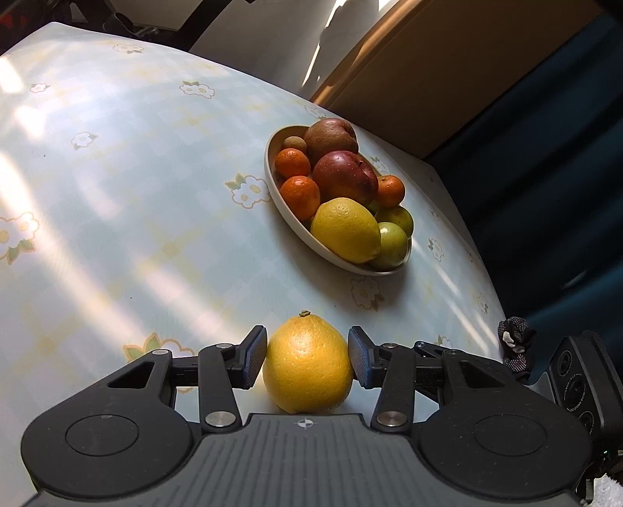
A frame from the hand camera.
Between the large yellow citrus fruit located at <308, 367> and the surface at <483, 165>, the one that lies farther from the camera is the surface at <483, 165>.
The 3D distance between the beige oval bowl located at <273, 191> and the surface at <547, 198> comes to 567mm.
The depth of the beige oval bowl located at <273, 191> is 221mm.
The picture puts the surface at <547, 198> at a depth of 432mm.
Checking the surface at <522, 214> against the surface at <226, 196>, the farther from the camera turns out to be the surface at <522, 214>.
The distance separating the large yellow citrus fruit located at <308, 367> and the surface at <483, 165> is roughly 640mm.
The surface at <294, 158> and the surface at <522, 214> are 528mm apart.
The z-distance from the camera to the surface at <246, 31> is 689mm.
